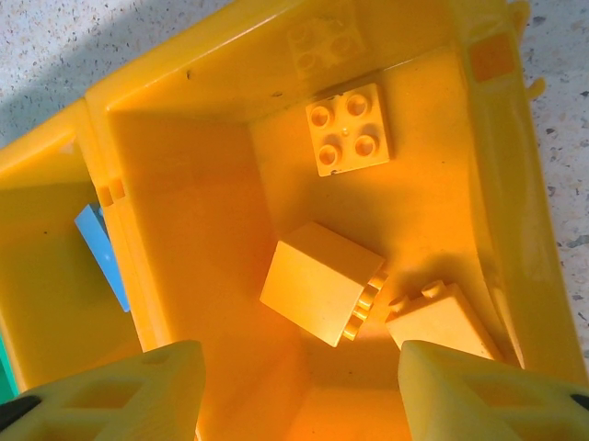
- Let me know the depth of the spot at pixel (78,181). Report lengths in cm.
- 21.1 cm
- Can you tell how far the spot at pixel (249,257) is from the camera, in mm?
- 163 mm
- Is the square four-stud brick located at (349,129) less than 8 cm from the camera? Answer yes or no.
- no
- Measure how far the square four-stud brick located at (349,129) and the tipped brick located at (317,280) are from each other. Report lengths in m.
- 0.063 m
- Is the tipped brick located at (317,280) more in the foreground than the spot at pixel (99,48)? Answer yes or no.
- yes
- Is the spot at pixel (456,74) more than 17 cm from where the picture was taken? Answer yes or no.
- no
